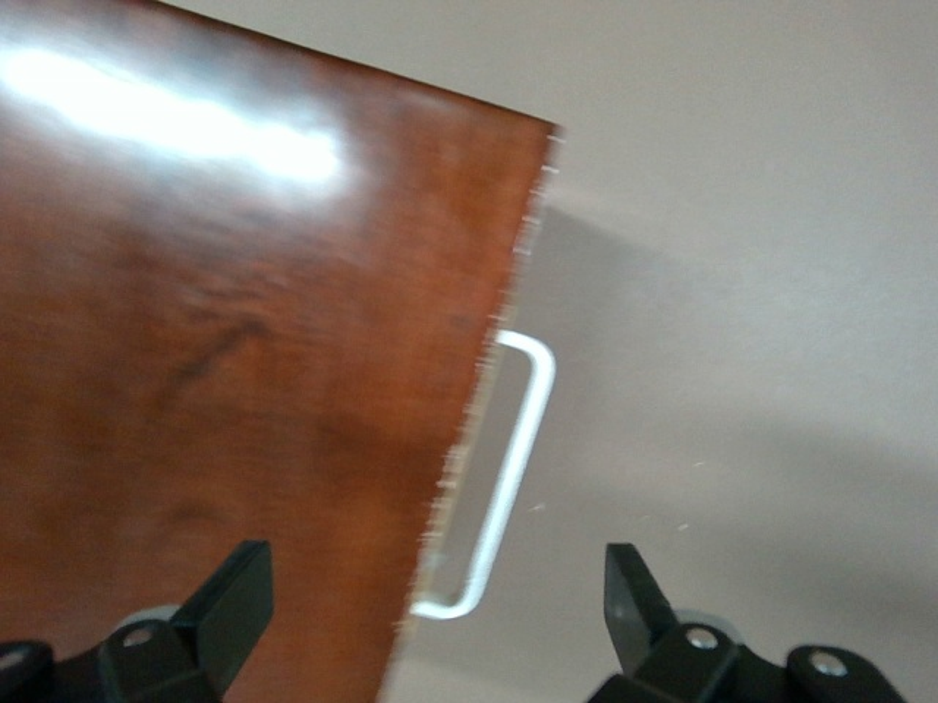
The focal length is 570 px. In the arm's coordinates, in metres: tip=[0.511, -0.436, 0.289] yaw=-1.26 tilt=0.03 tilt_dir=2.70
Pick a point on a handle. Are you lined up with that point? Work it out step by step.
Handle: at (529, 416)
Where the gripper would land: (454, 477)
Offset right in the image ≈ 0.048 m
Offset up in the image ≈ -0.018 m, ignoring height (the point only appears above the landing spot because of the viewpoint)
Image right, in the arm's axes = (cos(yaw), sin(yaw)) = (cos(-1.26), sin(-1.26)) = (0.306, -0.952)
Image up, in the arm's axes = (-sin(yaw), cos(yaw)) = (0.952, 0.306)
Move = offset right × image right + offset up × image up = 0.048 × (0.306, -0.952) + (-0.018) × (0.952, 0.306) = (-0.002, -0.051) m
Target = tip + move = (0.511, -0.436) + (-0.002, -0.051) = (0.509, -0.487) m
Distance to move = √((-0.002)² + (-0.051)²) = 0.051 m
Lined up (within 0.02 m)? 0.051 ≥ 0.02, so no
